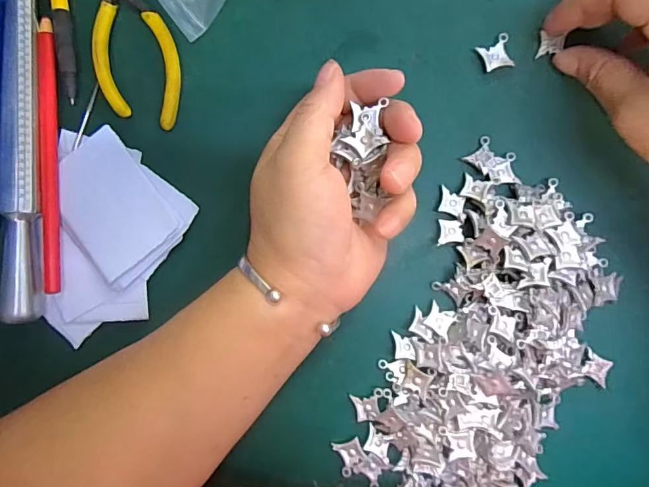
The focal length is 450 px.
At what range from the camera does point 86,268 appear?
0.797ft

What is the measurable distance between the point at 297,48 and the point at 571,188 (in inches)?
6.67

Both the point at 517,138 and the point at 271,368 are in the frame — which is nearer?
the point at 271,368

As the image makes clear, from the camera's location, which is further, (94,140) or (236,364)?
(94,140)

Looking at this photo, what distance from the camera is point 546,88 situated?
0.864 feet

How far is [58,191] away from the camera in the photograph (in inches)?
9.44

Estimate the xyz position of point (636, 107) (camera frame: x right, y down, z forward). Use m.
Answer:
(0.136, -0.061, 0.217)

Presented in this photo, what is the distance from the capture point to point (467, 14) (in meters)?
0.259

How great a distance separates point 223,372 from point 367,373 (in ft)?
0.315

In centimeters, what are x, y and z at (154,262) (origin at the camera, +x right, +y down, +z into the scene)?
(-9.8, 1.1, 24.5)

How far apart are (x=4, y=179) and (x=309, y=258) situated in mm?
177

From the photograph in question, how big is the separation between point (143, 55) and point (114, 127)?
0.045 meters

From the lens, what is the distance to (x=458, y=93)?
26.1 cm

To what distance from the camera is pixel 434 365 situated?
0.823 feet

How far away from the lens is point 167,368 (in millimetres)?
194

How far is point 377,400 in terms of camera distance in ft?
0.849

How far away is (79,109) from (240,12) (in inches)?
4.27

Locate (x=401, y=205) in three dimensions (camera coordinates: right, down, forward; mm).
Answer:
(34, -18, 212)

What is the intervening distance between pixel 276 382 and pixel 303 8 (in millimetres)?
205

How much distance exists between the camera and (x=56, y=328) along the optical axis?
0.246m
